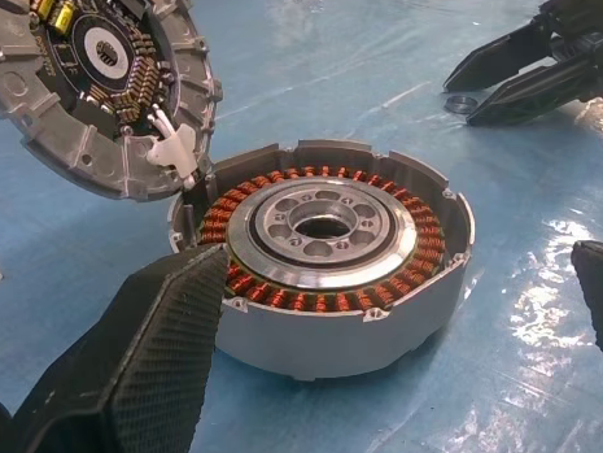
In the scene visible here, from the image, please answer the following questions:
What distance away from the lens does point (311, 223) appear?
16.9cm

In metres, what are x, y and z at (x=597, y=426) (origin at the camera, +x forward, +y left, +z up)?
(0.130, -0.079, -0.054)

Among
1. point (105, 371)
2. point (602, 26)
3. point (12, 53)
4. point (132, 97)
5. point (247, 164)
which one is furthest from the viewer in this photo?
point (602, 26)

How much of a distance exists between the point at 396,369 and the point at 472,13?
0.47 m

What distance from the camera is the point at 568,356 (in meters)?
0.15

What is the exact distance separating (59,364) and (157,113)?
0.11 meters

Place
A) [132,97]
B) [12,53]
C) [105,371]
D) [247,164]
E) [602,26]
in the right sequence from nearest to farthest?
[105,371] < [12,53] < [132,97] < [247,164] < [602,26]

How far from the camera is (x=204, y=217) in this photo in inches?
6.72

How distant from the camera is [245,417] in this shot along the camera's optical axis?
0.450 ft

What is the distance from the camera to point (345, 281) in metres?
0.14

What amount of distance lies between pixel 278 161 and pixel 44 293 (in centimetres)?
9.0

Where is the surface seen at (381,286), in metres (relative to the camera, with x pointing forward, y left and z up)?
(0.142, -0.023, -0.017)

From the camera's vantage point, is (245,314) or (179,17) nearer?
(245,314)

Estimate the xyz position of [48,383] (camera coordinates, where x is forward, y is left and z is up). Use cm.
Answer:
(6.4, 3.0, -1.9)

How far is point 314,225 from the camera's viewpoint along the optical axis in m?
0.17

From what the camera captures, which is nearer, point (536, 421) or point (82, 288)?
point (536, 421)

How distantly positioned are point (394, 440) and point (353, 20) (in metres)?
0.42

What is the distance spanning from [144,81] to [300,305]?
0.283 feet

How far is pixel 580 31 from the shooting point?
0.892ft

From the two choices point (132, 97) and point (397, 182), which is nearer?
point (132, 97)

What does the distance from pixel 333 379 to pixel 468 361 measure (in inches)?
1.61

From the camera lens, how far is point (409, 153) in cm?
25.7

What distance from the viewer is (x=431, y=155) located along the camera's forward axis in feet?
0.84
